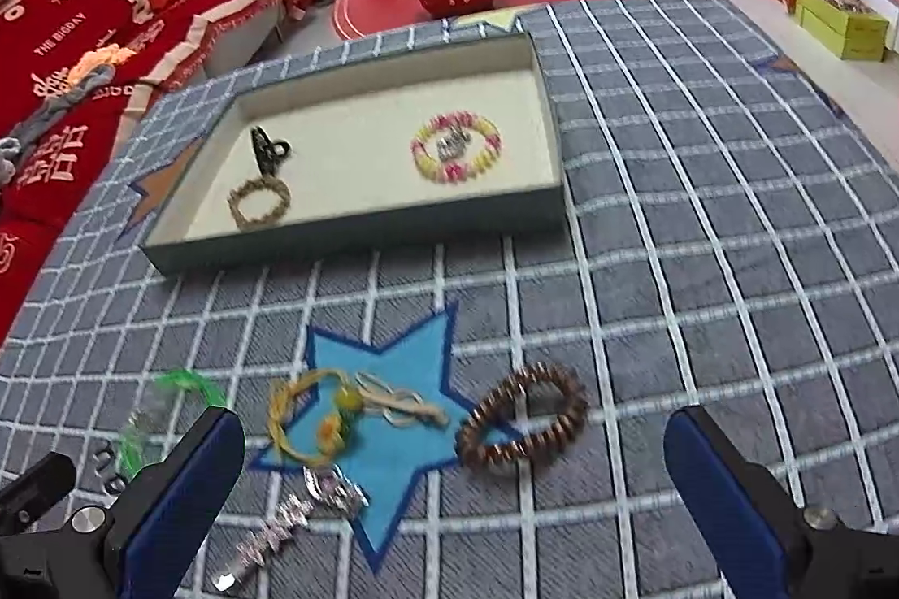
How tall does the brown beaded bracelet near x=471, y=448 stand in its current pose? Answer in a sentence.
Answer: The brown beaded bracelet near x=471, y=448 stands 0.6in high.
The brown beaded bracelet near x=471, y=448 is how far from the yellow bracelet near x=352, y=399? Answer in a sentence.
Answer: Measured point to point, the yellow bracelet near x=352, y=399 and the brown beaded bracelet near x=471, y=448 are 2.5in apart.
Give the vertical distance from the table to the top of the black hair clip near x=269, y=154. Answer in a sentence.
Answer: Measured up from the table, the highest point of the black hair clip near x=269, y=154 is at 1.2in.
